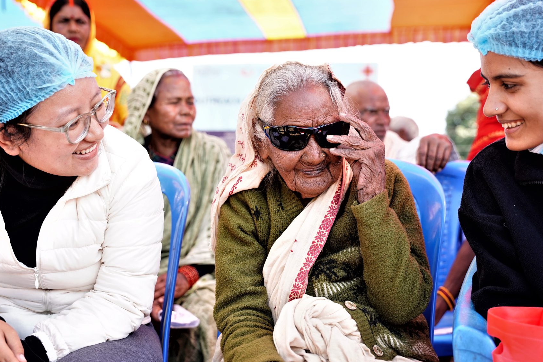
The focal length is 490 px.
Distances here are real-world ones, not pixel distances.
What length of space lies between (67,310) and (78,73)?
955mm

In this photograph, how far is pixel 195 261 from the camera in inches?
130

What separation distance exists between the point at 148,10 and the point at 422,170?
520cm

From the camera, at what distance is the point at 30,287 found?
2.03 m

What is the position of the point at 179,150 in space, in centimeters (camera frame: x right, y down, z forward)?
(-74, -24, 395)

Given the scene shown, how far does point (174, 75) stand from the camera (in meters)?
4.27

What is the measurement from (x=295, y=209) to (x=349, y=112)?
473mm

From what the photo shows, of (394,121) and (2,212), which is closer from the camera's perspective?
(2,212)

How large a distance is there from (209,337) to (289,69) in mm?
1708

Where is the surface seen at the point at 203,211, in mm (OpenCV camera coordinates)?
(-508, 226, 3655)

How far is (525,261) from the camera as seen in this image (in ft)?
5.63

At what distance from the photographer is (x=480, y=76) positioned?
11.4 ft

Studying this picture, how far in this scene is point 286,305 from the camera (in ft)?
6.03

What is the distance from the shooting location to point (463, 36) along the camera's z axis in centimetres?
678

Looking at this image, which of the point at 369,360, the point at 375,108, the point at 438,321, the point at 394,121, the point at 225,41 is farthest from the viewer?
the point at 225,41

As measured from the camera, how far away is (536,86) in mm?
1681

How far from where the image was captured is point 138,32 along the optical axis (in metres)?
7.10

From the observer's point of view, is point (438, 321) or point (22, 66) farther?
point (438, 321)

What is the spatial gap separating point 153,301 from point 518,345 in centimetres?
188

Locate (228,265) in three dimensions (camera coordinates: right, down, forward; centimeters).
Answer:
(-17, 34, 200)

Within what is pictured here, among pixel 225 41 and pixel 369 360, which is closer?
pixel 369 360

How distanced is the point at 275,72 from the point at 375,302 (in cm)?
103

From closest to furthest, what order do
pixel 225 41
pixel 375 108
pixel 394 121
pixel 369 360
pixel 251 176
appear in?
pixel 369 360 < pixel 251 176 < pixel 375 108 < pixel 394 121 < pixel 225 41
